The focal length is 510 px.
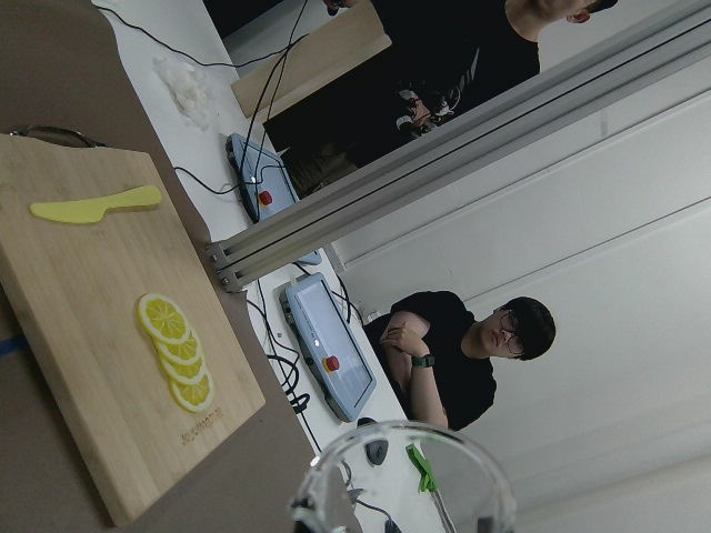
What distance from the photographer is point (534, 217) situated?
2.375m

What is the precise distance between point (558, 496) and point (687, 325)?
37.88 inches

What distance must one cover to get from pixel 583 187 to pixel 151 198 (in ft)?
7.073

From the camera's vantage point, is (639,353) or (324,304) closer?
(324,304)

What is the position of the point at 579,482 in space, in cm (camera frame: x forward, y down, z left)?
(225.1, 95.7, -97.7)

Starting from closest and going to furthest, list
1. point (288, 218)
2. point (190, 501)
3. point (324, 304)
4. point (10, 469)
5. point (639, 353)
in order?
point (10, 469) < point (190, 501) < point (288, 218) < point (324, 304) < point (639, 353)

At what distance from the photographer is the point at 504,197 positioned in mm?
2390

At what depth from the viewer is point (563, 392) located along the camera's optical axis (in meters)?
2.488

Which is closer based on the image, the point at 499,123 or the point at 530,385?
the point at 499,123

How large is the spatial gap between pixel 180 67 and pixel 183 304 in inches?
25.51

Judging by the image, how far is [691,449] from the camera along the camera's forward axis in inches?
83.08

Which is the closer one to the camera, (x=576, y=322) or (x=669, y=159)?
(x=669, y=159)

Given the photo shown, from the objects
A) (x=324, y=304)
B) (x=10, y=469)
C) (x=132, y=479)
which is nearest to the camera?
(x=10, y=469)

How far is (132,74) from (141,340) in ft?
1.998

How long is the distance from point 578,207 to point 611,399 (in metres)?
0.934

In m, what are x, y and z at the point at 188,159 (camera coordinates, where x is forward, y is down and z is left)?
(0.934, -0.192, 0.306)

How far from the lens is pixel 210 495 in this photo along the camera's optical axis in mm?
487

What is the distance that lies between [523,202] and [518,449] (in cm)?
123.4

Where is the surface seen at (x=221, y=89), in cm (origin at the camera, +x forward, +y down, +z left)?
(120.7, -41.3, 31.8)

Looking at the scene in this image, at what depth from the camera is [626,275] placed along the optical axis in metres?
2.330

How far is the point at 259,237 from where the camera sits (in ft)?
2.051

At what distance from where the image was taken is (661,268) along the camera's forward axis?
2.291 m

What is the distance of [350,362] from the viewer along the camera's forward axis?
3.703ft
